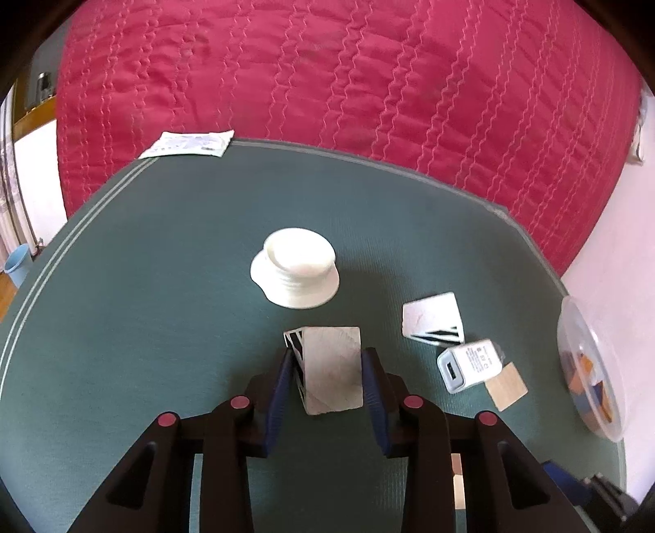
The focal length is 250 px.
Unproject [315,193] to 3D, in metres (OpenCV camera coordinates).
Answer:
(-0.016, -0.110, 0.281)

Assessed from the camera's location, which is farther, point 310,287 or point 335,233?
point 335,233

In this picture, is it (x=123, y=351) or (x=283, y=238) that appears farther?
(x=283, y=238)

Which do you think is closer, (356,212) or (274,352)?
(274,352)

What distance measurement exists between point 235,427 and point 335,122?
46.5 cm

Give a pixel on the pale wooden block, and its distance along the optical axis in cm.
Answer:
(333, 375), 11.1 cm

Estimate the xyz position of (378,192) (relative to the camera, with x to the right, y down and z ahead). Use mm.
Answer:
(68, -132, 329)

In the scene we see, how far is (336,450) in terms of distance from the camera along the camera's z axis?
0.362ft

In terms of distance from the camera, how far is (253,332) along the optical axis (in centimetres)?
14.6

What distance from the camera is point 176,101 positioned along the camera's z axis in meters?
0.309

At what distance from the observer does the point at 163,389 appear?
0.107 meters

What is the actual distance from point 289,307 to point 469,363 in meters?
0.125

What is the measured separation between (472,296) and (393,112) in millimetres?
361

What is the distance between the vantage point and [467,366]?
0.455 feet

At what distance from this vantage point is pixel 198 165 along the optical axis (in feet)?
0.926

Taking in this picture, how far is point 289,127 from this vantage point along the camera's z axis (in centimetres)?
38.4

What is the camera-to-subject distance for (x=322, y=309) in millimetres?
171

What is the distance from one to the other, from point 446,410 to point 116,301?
0.768 feet
